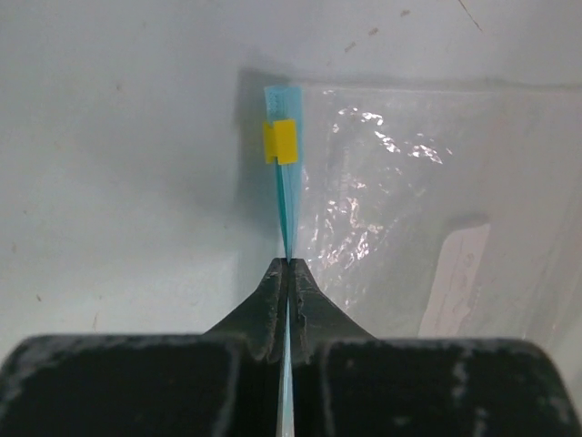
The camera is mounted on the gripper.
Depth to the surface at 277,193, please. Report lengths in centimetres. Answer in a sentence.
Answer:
From the lens, the surface at 277,193 is about 14.8 cm away.
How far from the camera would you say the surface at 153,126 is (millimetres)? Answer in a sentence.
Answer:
Measured from the camera, the surface at 153,126 is 121 mm away.
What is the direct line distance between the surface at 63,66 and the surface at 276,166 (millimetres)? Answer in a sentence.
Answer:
Going straight from the surface at 63,66 to the surface at 276,166 covers 71 mm.
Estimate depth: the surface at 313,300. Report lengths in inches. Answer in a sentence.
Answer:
In camera coordinates, the surface at 313,300 has a depth of 4.0 in.
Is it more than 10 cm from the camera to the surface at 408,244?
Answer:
yes
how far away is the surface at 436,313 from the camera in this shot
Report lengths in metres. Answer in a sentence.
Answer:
The distance between the lens and the surface at 436,313 is 0.235 m.
